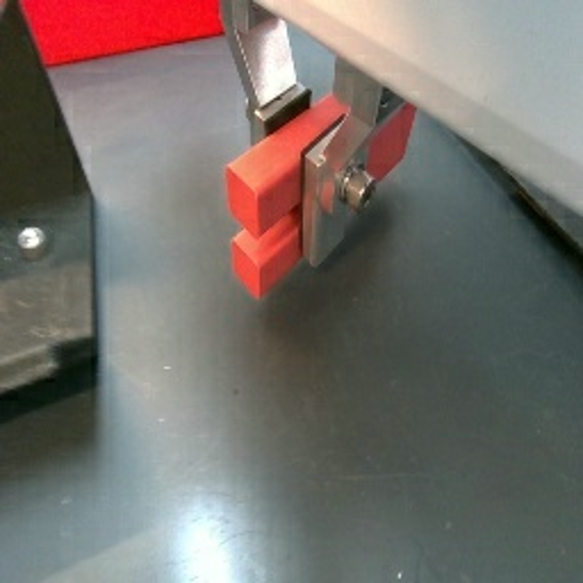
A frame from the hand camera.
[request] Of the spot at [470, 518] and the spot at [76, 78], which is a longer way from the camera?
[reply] The spot at [76, 78].
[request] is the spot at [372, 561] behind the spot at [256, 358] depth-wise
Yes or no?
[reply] No.
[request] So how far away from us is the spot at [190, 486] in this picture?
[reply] 11.4 centimetres.
